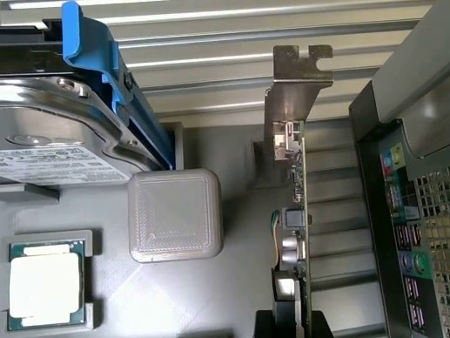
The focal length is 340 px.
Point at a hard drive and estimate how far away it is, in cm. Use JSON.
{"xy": [47, 145], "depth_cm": 14.5}
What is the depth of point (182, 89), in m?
0.269
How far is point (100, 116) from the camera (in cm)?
12.7
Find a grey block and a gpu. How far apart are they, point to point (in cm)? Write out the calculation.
Grey block: pixel (175, 217), depth ≈ 10.8 cm
Gpu: pixel (298, 232), depth ≈ 13.0 cm
Offset in the image plane ≈ 4.2 cm
Depth offset = 13.0 − 10.8 = 2.2 cm
Total distance = √(offset in the image plane² + depth offset²) = √(4.2² + 2.2²) = 4.7 cm
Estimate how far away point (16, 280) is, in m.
0.217
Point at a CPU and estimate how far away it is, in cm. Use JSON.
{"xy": [46, 284], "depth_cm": 21.8}
